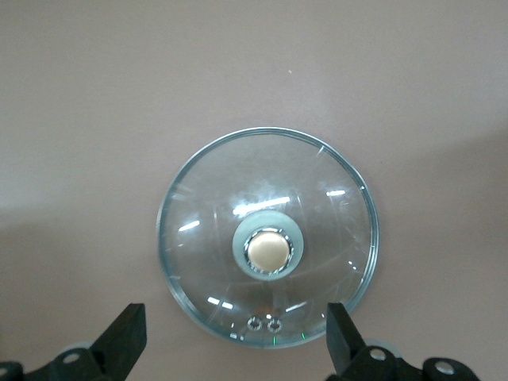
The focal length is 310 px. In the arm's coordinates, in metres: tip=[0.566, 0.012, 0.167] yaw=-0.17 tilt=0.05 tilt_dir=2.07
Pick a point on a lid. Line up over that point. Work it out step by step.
Lid: pixel (268, 230)
Spot straight below the gripper: (249, 254)
Gap right in the image ≈ 0.019 m
Gap up in the image ≈ 0.021 m
Image right, in the arm's axes = (cos(yaw), sin(yaw)) = (cos(-0.17), sin(-0.17)) = (0.986, -0.169)
Image up, in the arm's axes = (-sin(yaw), cos(yaw)) = (0.169, 0.986)
Move = gap right · image right + gap up · image up = 0.019 · (0.986, -0.169) + 0.021 · (0.169, 0.986) = (0.022, 0.017) m
Target = tip + move = (0.566, 0.012) + (0.022, 0.017) = (0.588, 0.029) m
Distance to move = √(0.022² + 0.017²) = 0.028 m
Lined up to begin with (within 0.02 m)? 0.028 ≥ 0.02, so no
